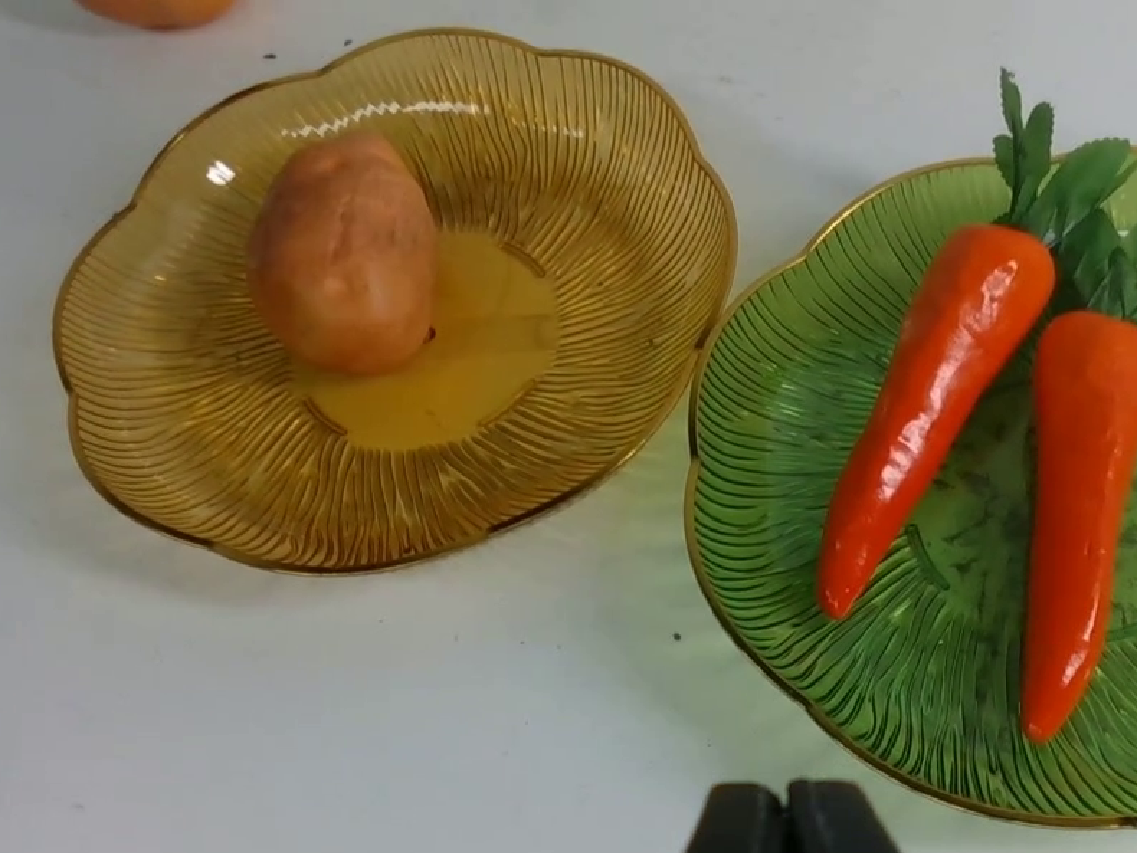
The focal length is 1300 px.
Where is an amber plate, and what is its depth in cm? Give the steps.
Pixel: (313, 472)
Endpoints: (69, 423), (721, 183)
Span in pixels = √((721 − 69)² + (423 − 183)²) = 695 px
Physical span ≈ 25.6 cm
Depth = focal length × physical span ÷ span in pixels = 1300 × 25.6 ÷ 695 = 47.9 cm
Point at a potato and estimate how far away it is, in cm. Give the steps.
Pixel: (344, 232)
Endpoints: (335, 372), (347, 135)
Span in pixels = √((347 − 335)² + (372 − 135)²) = 237 px
Physical span ≈ 9.0 cm
Depth = focal length × physical span ÷ span in pixels = 1300 × 9.0 ÷ 237 = 49.4 cm
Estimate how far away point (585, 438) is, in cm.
47.9
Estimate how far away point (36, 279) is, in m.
0.567
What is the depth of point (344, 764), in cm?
43.3
